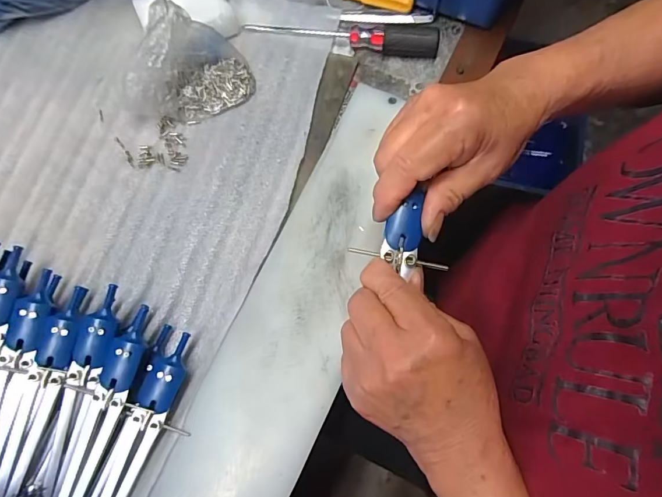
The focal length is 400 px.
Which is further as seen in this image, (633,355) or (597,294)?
(597,294)

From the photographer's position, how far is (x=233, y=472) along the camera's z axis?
0.874ft

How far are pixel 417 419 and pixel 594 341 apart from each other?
9.3cm

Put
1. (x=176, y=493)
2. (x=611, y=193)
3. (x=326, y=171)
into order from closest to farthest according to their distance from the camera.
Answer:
(x=611, y=193) < (x=176, y=493) < (x=326, y=171)

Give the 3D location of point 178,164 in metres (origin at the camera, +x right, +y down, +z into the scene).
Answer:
(-0.130, -0.071, 0.353)

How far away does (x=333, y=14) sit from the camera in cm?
39.8

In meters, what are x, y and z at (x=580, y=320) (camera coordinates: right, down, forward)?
(0.125, 0.037, 0.194)

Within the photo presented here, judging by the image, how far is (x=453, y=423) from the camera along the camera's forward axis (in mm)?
189

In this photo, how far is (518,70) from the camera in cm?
23.9

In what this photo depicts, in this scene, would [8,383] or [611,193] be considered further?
[8,383]

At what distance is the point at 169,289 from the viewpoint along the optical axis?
0.316 m

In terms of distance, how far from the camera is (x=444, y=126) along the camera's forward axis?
205mm

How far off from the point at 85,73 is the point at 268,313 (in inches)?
11.10

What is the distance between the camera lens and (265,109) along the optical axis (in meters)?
0.368

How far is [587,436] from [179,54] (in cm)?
39.1

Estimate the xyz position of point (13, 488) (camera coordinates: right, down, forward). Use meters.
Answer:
(-0.209, 0.159, 0.258)

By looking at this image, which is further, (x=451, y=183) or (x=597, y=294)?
(x=451, y=183)

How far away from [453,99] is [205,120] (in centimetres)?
23.7

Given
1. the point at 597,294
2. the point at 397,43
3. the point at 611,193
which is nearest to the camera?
the point at 597,294

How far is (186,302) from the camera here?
1.025 feet

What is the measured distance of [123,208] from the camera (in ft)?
1.120

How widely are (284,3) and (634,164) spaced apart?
343 mm

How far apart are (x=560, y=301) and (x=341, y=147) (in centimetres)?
21.1
